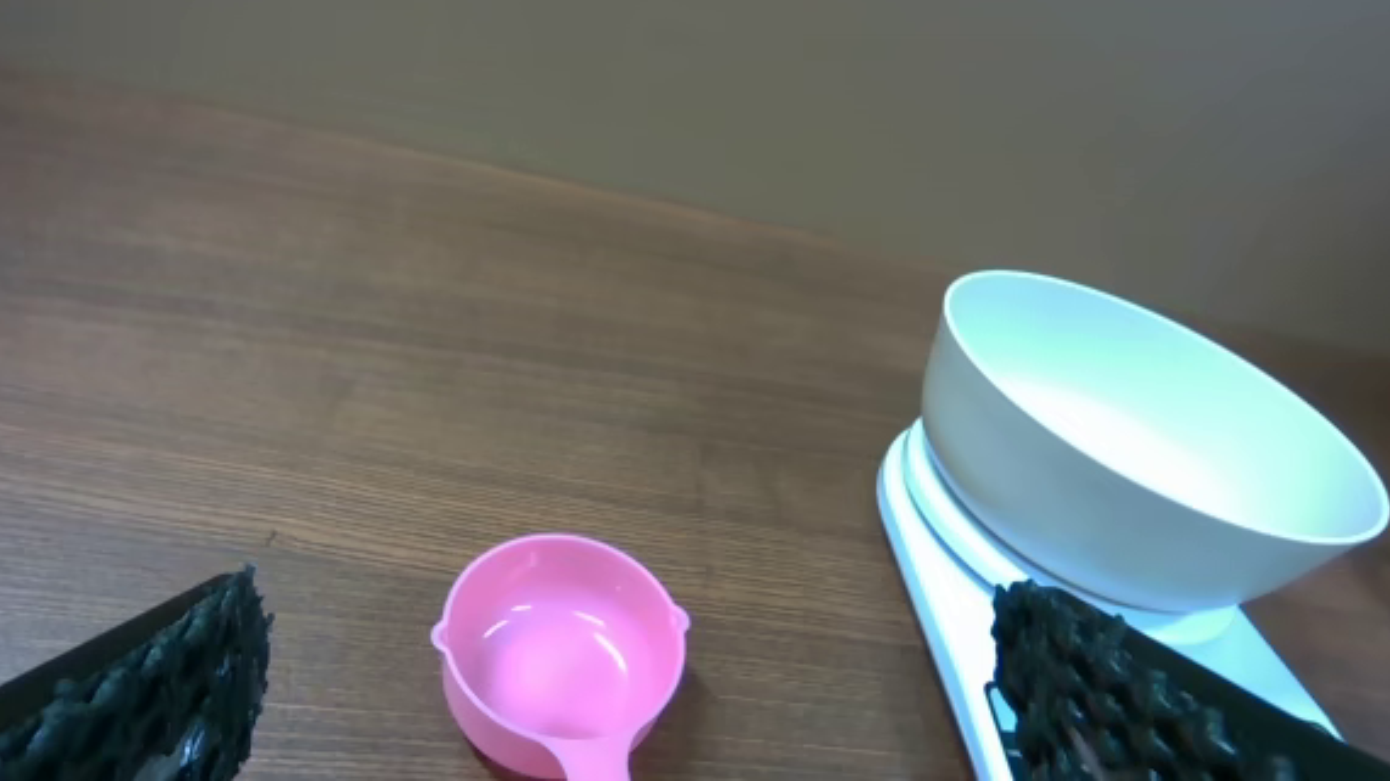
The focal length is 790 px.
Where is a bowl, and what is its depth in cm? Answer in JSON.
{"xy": [1169, 448], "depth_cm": 36.0}
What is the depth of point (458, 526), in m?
0.299
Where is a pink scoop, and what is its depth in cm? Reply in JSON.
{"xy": [558, 636], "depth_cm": 26.3}
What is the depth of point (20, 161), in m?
0.432
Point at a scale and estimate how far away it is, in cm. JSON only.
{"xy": [953, 558], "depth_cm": 31.5}
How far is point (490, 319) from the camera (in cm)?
41.6
